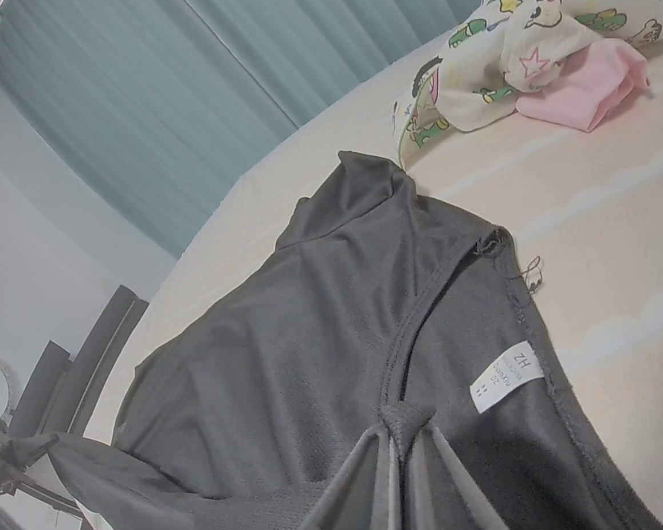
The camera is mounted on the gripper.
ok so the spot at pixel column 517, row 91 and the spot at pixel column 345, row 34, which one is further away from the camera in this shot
The spot at pixel column 345, row 34 is farther.

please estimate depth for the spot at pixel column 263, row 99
158.2 centimeters, roughly.

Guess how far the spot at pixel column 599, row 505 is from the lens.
5.0 centimeters, roughly.

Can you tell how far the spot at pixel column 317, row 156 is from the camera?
It's 59.7 centimeters away.

